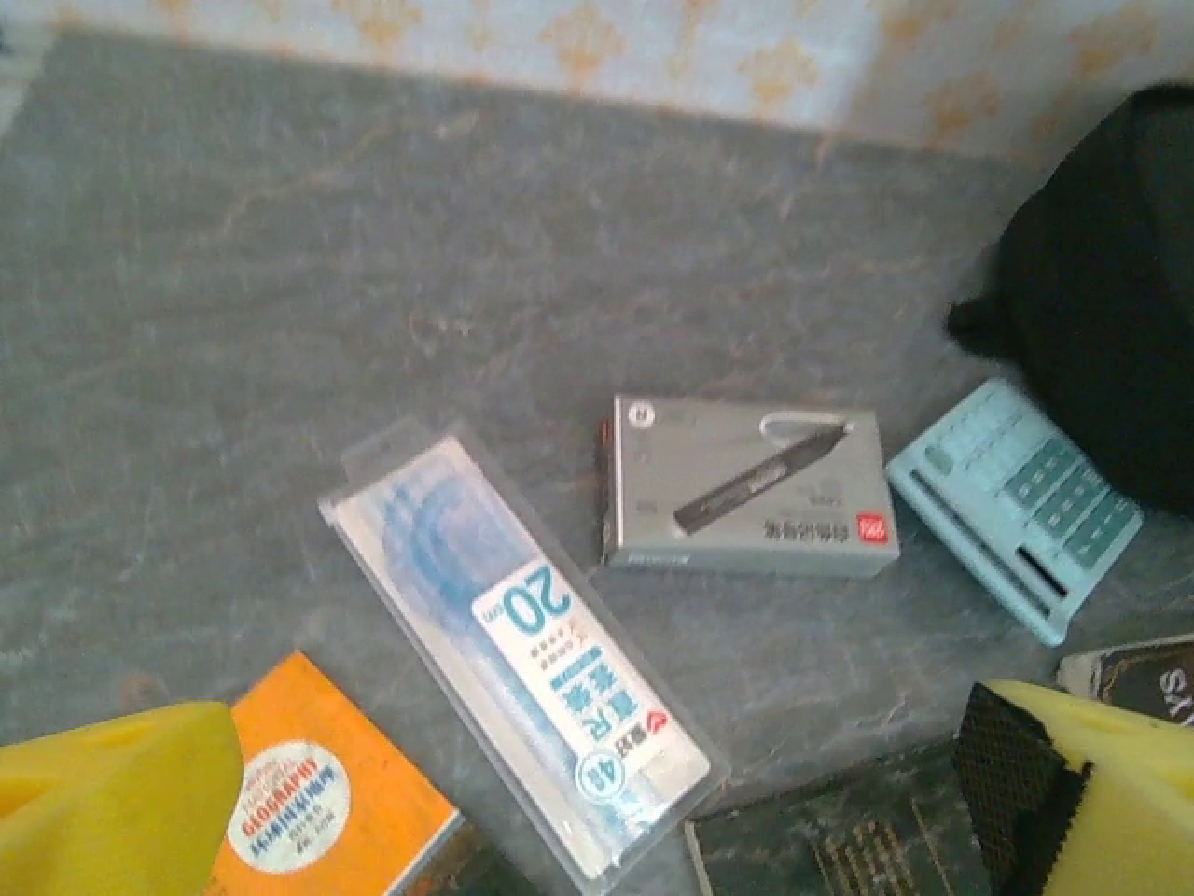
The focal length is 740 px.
What distance is the orange-and-white book from the camera at? Give it in centimetres.

31.0

Would the grey pen box make it through a 4 centimeters-wide passage? (Y/N)

N

Measure longest side of the grey pen box. Give it in centimetres.

15.0

For this image, determine the depth of the grey pen box. Give it in centimetres.

37.4

The orange-and-white book @ (318, 803) to the teal calculator @ (1008, 504), how far? Give it in centimetres.

38.1

